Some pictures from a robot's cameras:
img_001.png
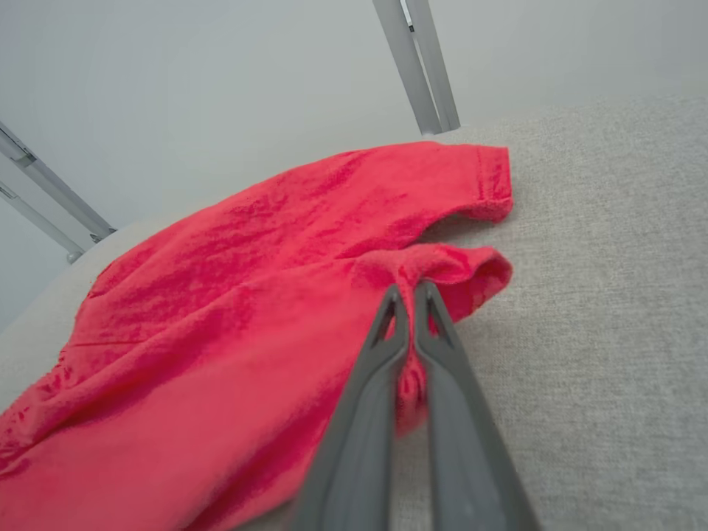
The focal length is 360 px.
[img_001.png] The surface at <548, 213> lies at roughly 19.3 centimetres from the camera.
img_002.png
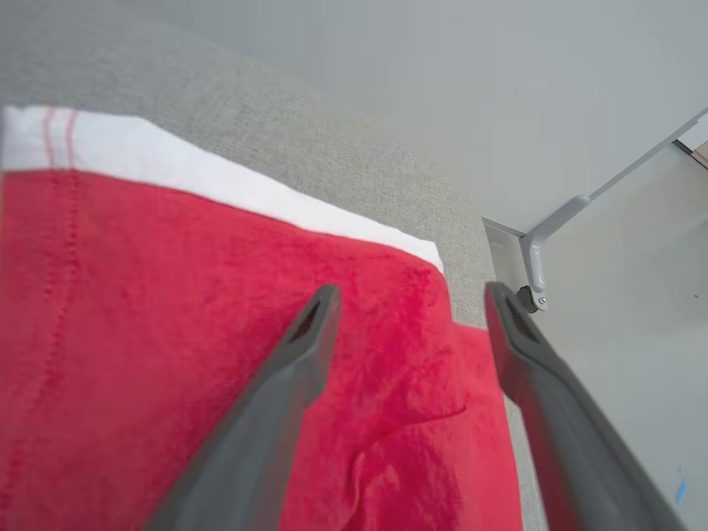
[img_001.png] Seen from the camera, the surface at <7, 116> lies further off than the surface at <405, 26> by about 38.9 centimetres.
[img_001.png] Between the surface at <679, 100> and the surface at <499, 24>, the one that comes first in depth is the surface at <679, 100>.
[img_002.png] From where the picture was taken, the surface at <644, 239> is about 144.4 centimetres away.
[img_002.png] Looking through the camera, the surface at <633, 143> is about 61.6 centimetres away.
